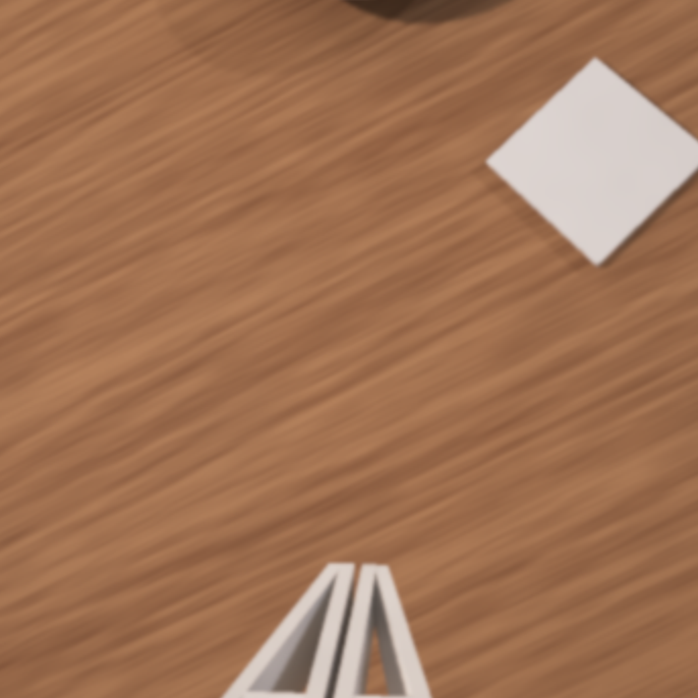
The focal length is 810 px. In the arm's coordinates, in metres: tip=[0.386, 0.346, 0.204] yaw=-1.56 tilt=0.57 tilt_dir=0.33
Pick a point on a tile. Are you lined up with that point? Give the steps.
Tile: at (599, 161)
Where the gripper would land: (504, 531)
Error right in the picture ≈ 0.029 m
Error up in the picture ≈ 0.117 m
Picture right, in the arm's axes = (cos(yaw), sin(yaw)) = (cos(-1.56), sin(-1.56)) = (0.011, -1.000)
Picture up, in the arm's axes = (-sin(yaw), cos(yaw)) = (1.000, 0.011)
Move = error right · picture right + error up · picture up = 0.029 · (0.011, -1.000) + 0.117 · (1.000, 0.011) = (0.117, -0.028) m
Goal = tip + move = (0.386, 0.346) + (0.117, -0.028) = (0.503, 0.318) m
Length of the move = √(0.117² + (-0.028)²) = 0.120 m
Lined up (within 0.02 m)? 0.120 ≥ 0.02, so no
